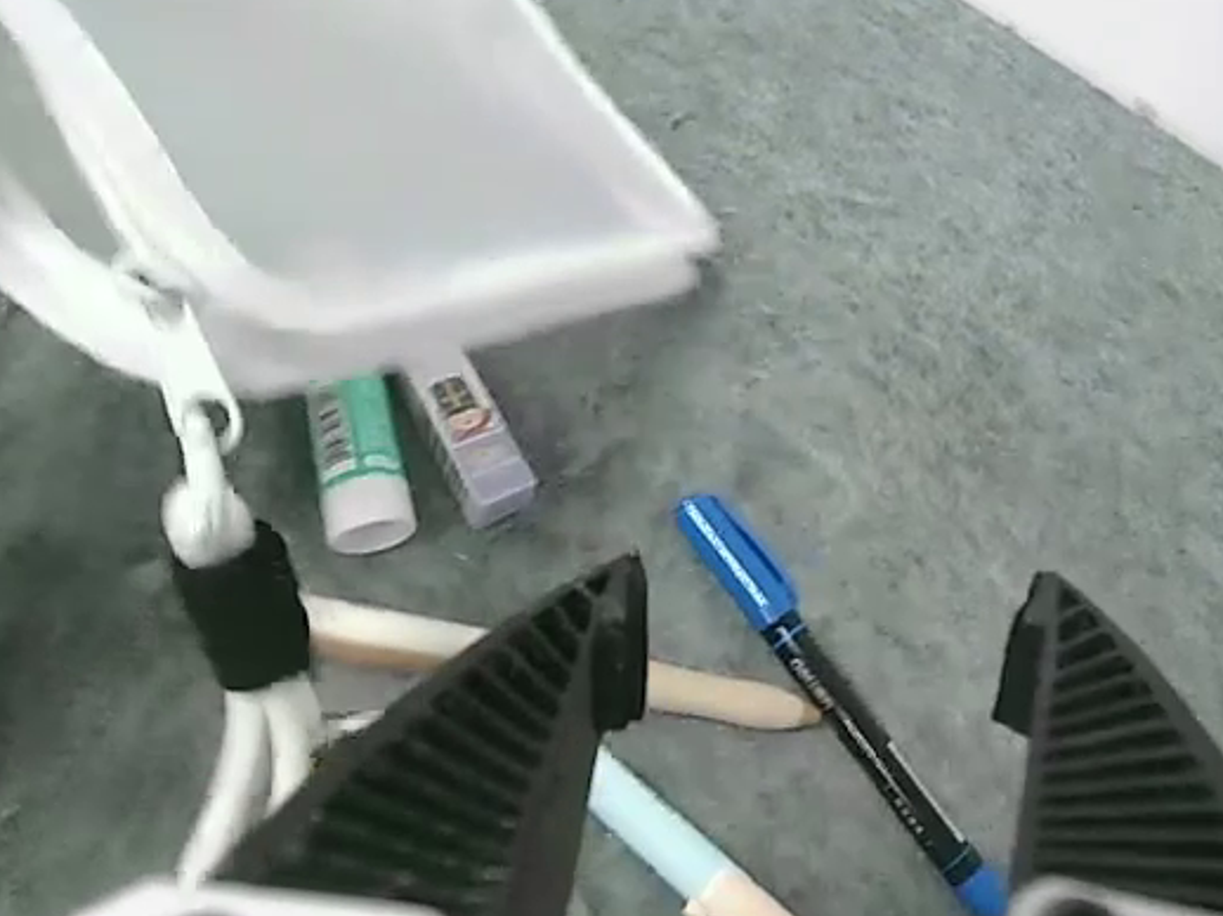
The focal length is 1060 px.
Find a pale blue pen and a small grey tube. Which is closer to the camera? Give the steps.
Pale blue pen: pixel (676, 867), depth ≈ 23.7 cm
Small grey tube: pixel (471, 437), depth ≈ 27.1 cm
Compare the depths: 23.7 < 27.1
Closer: pale blue pen
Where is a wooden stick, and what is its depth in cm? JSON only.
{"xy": [721, 695], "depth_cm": 26.1}
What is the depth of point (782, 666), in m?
0.27
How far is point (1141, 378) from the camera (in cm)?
37.1
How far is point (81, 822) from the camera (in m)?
0.21
